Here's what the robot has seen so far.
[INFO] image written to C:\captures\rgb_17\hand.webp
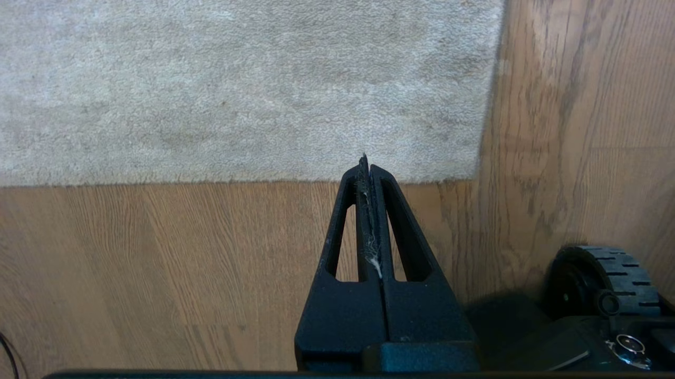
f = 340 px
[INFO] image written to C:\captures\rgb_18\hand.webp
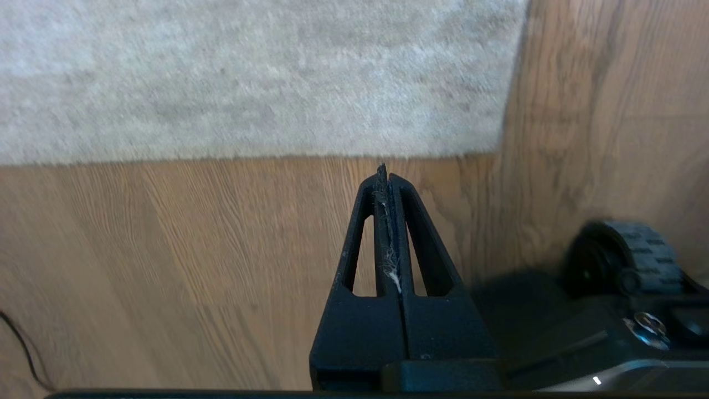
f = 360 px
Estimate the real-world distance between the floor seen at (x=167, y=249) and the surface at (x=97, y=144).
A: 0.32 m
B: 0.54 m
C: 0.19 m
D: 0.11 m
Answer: C
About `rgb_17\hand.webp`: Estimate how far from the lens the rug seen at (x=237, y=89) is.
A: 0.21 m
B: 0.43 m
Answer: B
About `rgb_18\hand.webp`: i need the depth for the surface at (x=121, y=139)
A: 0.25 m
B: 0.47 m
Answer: B
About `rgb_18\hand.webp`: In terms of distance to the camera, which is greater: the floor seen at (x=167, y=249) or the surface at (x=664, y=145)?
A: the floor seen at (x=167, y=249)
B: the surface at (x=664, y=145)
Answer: A
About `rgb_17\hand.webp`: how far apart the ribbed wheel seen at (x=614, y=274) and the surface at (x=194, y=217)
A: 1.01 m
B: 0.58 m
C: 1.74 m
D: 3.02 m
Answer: B
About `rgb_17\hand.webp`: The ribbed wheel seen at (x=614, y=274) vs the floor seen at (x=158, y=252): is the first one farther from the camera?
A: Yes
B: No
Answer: B
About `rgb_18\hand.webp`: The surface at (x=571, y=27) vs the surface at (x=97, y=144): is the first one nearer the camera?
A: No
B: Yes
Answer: B
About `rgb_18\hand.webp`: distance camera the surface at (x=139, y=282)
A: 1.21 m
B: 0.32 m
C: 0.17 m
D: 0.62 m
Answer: D
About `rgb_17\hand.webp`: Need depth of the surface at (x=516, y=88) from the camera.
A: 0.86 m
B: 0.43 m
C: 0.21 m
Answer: B
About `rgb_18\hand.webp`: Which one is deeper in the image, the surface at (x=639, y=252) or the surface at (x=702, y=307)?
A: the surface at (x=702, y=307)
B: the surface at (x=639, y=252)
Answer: B
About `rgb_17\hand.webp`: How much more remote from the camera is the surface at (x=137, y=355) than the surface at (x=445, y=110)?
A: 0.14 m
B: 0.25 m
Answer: B
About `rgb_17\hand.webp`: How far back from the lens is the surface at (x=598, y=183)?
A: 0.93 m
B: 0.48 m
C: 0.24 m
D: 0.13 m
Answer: B
